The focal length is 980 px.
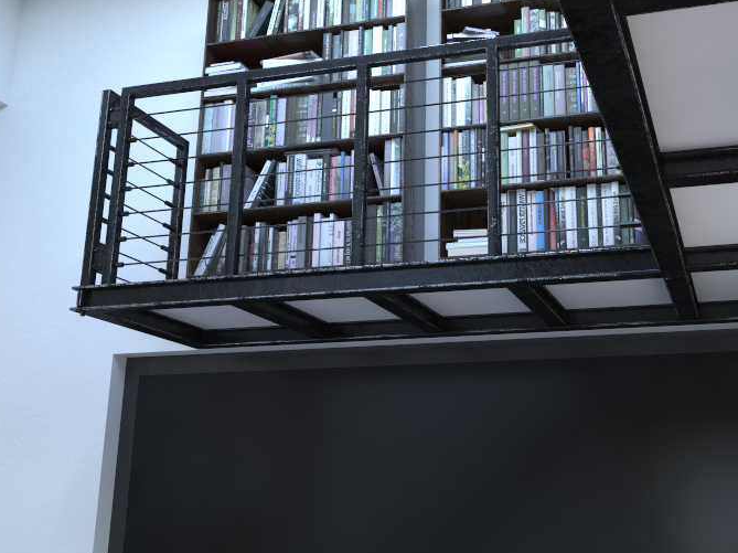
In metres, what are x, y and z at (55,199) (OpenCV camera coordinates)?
(-1.63, -0.41, 5.24)

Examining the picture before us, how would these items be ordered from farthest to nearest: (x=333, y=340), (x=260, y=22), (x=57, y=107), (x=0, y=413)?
(x=57, y=107), (x=0, y=413), (x=260, y=22), (x=333, y=340)

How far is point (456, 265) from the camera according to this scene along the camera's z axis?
336 centimetres

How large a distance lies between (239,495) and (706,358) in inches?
85.7

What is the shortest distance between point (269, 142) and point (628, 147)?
2.71 metres

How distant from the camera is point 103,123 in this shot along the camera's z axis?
4.05 metres

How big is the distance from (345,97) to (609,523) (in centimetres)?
217

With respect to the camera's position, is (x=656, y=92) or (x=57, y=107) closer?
(x=656, y=92)

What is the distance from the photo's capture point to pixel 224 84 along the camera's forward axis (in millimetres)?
3893

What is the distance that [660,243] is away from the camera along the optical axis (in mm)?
2740

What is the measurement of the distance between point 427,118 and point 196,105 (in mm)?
1262

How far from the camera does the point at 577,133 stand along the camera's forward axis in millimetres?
4008

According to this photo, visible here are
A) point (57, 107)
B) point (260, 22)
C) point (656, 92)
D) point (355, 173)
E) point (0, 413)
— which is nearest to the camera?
point (656, 92)

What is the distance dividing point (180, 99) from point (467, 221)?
5.68 feet

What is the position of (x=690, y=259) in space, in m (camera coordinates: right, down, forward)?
(1.03, -0.05, 3.07)

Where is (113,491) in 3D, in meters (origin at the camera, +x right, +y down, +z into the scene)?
(-1.21, 1.02, 4.83)

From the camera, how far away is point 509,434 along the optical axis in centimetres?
421

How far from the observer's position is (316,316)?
14.0 ft

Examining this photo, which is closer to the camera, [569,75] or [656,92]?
[656,92]

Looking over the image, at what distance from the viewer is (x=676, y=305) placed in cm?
360

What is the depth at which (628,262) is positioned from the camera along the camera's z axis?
3147mm

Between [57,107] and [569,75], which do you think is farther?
[57,107]

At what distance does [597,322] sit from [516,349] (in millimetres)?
420
